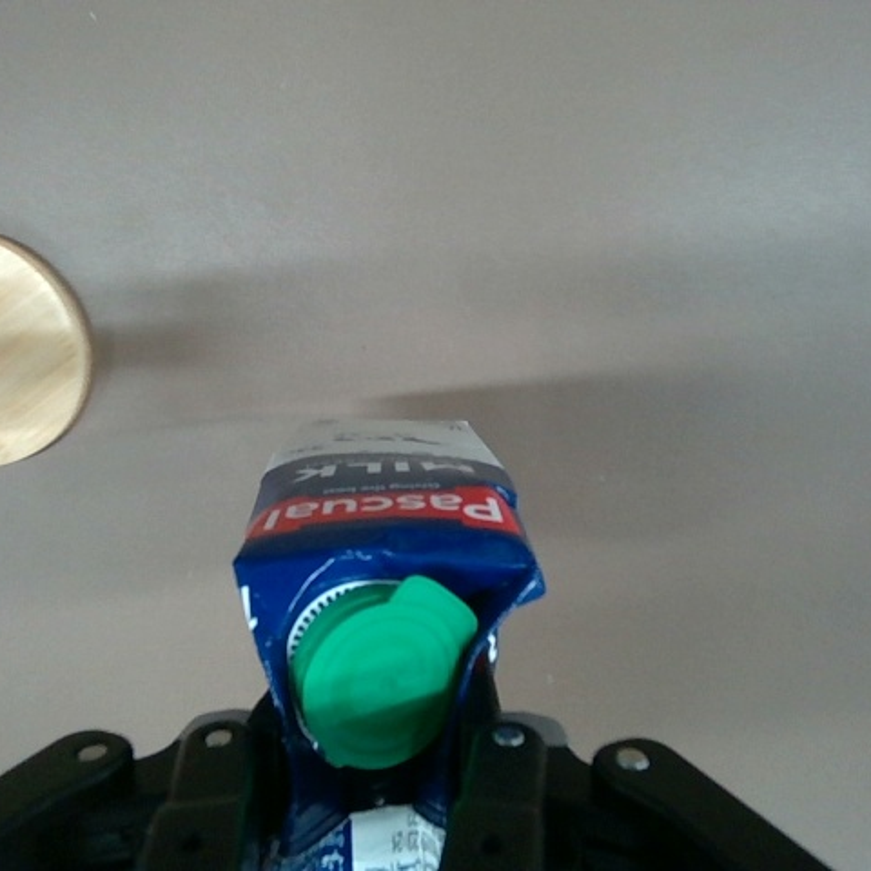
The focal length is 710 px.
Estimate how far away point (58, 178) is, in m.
0.36
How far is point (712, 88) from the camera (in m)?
0.36
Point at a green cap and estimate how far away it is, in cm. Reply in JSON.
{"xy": [376, 657], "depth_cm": 12.1}
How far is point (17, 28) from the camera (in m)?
0.34
